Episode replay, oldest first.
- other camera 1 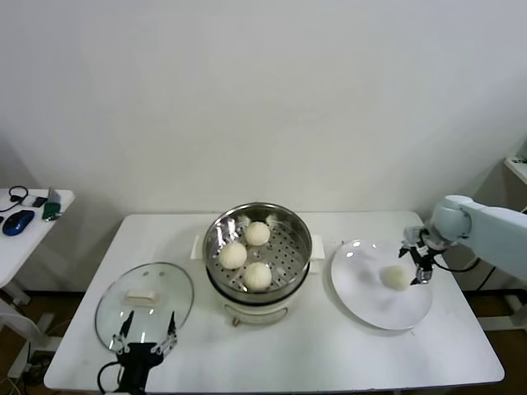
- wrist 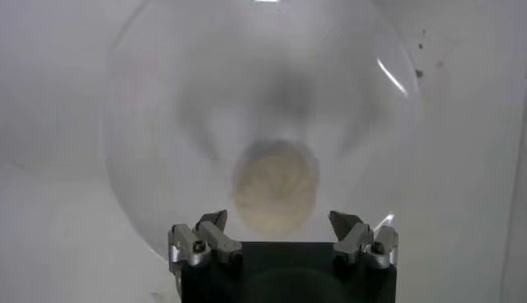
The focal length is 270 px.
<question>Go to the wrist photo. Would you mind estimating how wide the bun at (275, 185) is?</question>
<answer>88 millimetres</answer>
